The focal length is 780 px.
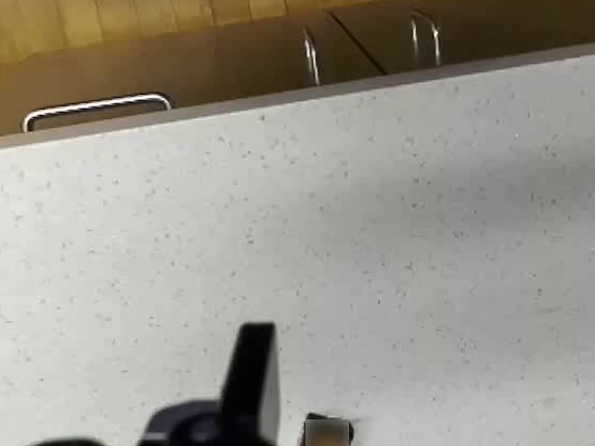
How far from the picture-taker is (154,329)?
48.7 centimetres

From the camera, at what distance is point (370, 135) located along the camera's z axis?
0.452 meters

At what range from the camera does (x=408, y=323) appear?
0.495 meters

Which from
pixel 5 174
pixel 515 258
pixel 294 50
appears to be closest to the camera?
pixel 5 174

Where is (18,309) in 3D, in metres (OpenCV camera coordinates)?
(-0.168, 0.053, 0.477)

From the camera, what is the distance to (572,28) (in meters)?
0.784

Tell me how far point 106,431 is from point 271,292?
0.146m

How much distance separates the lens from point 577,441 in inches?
21.11

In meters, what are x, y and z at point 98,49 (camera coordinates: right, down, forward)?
(-0.301, -0.262, 1.215)

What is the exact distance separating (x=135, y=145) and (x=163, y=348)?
5.16 inches

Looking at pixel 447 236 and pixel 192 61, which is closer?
pixel 447 236

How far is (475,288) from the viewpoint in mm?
490

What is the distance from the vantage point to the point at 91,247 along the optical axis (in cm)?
46.6

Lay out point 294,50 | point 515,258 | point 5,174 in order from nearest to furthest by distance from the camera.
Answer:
1. point 5,174
2. point 515,258
3. point 294,50

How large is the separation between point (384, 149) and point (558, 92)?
0.348ft

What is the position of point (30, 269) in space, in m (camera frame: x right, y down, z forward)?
(-0.158, 0.028, 0.469)

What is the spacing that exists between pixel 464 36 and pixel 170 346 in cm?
50.4

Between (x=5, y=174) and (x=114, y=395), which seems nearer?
(x=5, y=174)

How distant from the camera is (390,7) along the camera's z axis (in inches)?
45.45

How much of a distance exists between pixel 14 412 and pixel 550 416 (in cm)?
35.8

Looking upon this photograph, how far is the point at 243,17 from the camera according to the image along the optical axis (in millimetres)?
1267

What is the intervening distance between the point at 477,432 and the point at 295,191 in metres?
0.218

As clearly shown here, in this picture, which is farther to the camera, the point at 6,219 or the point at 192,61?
the point at 192,61
